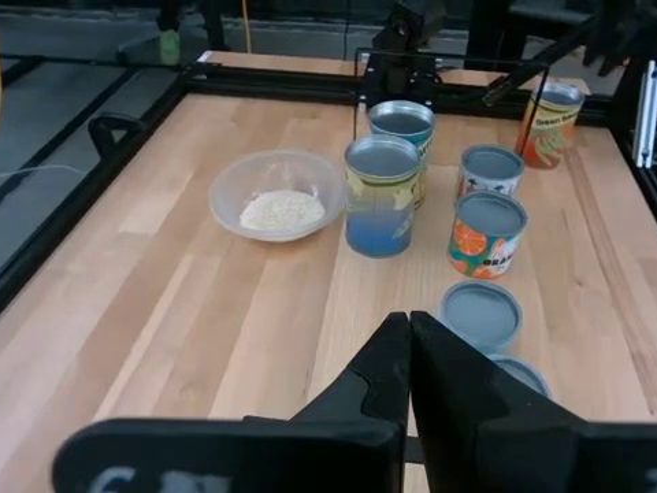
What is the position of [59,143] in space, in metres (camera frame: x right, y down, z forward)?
(-1.312, -0.506, 2.270)

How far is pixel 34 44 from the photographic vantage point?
3155 millimetres

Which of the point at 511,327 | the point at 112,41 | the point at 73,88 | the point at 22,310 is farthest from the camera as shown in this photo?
the point at 112,41

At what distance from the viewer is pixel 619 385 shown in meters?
0.379

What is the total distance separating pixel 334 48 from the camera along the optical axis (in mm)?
3070

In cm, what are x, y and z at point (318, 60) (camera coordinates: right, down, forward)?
(-1.8, -35.6, 85.7)

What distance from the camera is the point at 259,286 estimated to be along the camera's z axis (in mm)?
477

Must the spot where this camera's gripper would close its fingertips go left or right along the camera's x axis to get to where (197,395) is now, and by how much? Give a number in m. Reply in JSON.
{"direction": "left", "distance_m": 0.131}

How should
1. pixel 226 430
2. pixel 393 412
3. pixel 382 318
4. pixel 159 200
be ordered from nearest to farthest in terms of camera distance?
pixel 226 430 → pixel 393 412 → pixel 382 318 → pixel 159 200

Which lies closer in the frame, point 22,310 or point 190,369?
point 190,369

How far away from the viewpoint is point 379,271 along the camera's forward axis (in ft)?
1.400

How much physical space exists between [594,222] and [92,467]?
611mm

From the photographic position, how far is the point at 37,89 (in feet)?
8.864

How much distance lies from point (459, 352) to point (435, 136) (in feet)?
2.120

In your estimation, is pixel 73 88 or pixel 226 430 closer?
pixel 226 430

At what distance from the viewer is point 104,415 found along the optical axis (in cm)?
38.3

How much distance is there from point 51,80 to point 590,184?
10.247 ft

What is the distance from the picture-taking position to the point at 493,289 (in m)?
0.366

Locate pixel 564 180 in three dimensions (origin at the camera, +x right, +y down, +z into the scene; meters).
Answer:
(0.331, -0.093, 0.595)

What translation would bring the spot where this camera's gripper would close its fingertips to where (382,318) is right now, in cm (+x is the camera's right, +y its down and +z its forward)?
(2.9, 4.3, 28.0)

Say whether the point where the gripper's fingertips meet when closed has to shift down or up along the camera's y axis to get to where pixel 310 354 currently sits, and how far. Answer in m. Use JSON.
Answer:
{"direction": "down", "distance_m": 0.081}

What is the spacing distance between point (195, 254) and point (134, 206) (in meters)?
0.128

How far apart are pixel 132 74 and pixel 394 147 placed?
2.870 meters

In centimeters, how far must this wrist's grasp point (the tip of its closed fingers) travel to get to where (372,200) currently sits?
29.2

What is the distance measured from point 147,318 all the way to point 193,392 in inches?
4.03

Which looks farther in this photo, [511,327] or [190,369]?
[190,369]

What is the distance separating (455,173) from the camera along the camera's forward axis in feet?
1.748
